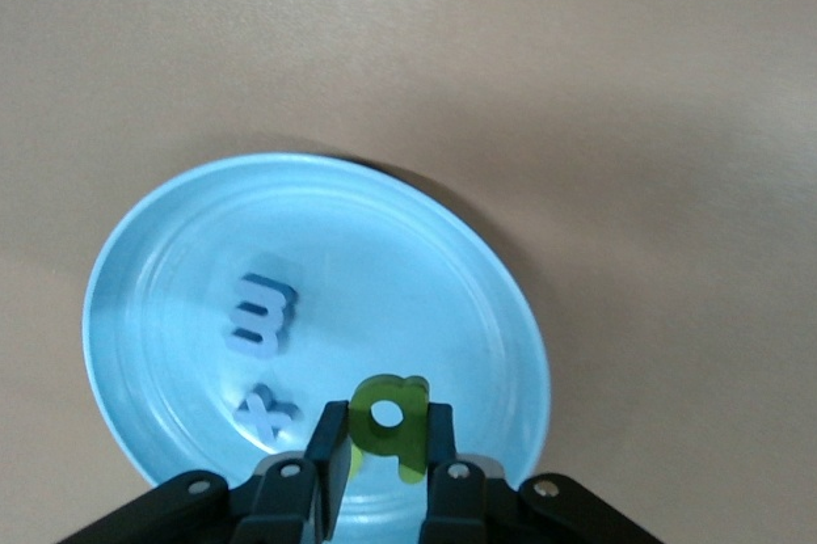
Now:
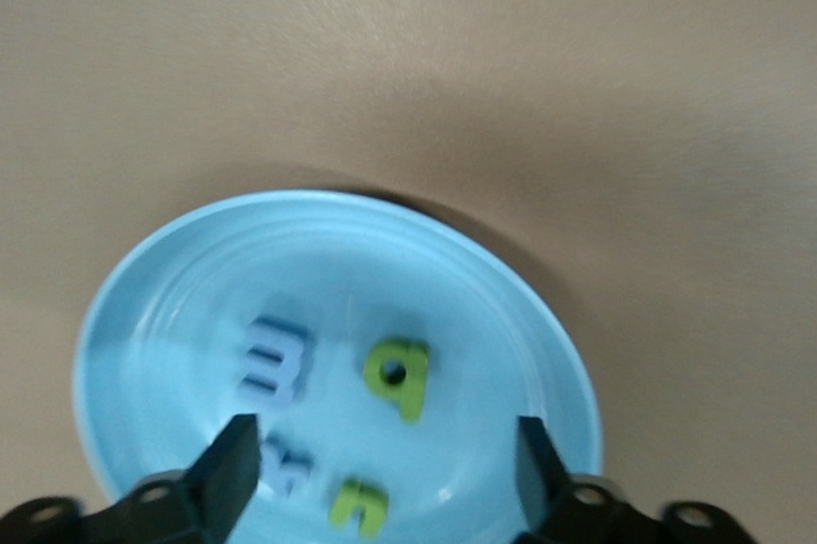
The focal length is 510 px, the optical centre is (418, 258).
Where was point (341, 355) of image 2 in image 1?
[320, 310]
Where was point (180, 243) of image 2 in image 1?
[175, 203]
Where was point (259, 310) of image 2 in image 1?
[245, 267]
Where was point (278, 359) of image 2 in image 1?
[263, 314]
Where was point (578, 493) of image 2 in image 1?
on the gripper
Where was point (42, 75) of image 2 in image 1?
[52, 54]
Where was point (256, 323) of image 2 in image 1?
[243, 279]
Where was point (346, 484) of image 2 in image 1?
hidden
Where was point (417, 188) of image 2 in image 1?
[387, 155]
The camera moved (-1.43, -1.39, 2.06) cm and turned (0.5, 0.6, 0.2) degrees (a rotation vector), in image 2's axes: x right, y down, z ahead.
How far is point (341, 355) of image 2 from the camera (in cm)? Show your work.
Same point in image 1: (320, 310)
Lens distortion: small
Corrected for the turn = (320, 310) rotated by (-0.5, -0.6, -0.2) degrees = (315, 315)
Parallax in y = 315 - 355 = -40 px
Pixels from centre = 315 - 258 = 57 px
Depth = (focal length * move down - pixels from centre * move ahead) / parallax = (510 * (-1.39) - 57 * 2.06) / (-40) = (-708.9 - 117.42) / (-40) = -826.32 / (-40) = 20.7 cm
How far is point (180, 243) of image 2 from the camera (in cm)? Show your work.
Same point in image 1: (175, 203)
Lens distortion: small
Corrected for the turn = (175, 203) rotated by (-0.5, -0.6, -0.2) degrees = (168, 208)
Parallax in y = 208 - 243 = -35 px
Pixels from centre = 208 - 258 = -50 px
Depth = (focal length * move down - pixels from centre * move ahead) / parallax = (510 * (-1.39) - (-50) * 2.06) / (-35) = (-708.9 - (-103)) / (-35) = -605.9 / (-35) = 17.3 cm
